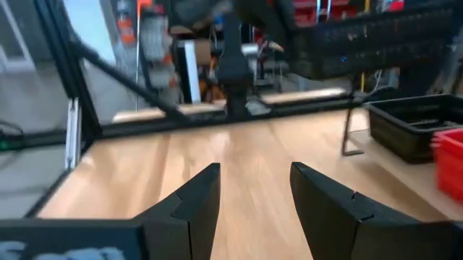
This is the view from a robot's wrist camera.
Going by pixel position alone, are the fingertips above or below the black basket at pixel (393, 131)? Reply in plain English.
In the camera image, the fingertips are below the black basket at pixel (393, 131).
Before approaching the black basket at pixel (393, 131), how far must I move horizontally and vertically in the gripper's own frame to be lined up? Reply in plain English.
Move 237 millimetres right and 70 millimetres down.
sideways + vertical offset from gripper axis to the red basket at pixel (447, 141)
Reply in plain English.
It's 219 millimetres right and 41 millimetres down in the gripper's frame.
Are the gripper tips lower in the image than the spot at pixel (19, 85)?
Yes.
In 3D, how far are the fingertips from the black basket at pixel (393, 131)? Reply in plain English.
It measures 344 millimetres.
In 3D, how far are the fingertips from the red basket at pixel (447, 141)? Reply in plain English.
It measures 259 millimetres.
